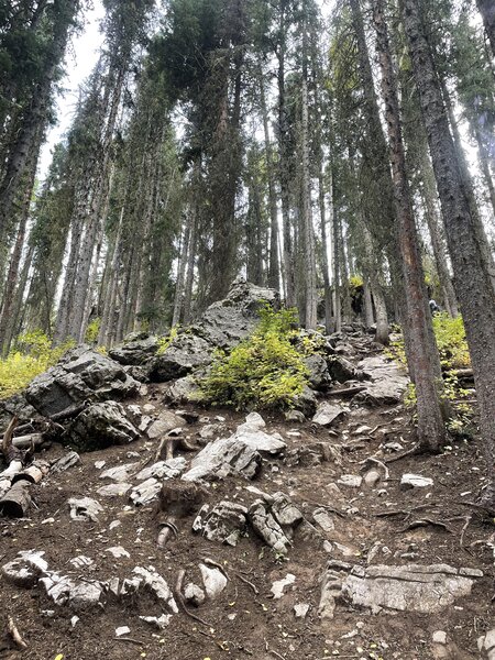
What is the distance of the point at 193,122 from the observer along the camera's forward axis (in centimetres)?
1728

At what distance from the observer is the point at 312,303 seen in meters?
14.1

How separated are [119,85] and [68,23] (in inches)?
157

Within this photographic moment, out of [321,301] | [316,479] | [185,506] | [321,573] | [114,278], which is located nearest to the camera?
[321,573]

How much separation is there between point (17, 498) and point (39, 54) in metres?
10.5

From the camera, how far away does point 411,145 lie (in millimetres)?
10047

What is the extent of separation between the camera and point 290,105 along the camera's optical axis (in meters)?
17.2

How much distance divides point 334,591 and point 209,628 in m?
1.20

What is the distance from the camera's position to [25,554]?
150 inches

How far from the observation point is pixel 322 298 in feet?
103

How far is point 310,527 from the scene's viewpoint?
459cm

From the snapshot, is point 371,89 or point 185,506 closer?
point 185,506

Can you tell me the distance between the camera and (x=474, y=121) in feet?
50.8

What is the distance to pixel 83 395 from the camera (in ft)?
25.7

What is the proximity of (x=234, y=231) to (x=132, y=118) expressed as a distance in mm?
8769

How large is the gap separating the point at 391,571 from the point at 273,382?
4600 millimetres

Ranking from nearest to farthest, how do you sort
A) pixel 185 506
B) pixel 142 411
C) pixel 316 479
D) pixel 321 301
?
pixel 185 506 → pixel 316 479 → pixel 142 411 → pixel 321 301

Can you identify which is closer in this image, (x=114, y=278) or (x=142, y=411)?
(x=142, y=411)

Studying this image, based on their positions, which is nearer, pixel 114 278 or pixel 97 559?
pixel 97 559

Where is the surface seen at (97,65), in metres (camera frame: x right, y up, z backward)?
(-6.24, 11.00, -15.94)

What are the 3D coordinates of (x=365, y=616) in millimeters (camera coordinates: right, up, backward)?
(1033, -2503, -3350)

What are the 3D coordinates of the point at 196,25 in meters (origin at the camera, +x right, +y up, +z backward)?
(-2.12, 12.62, -15.91)

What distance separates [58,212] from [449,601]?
22.6 metres
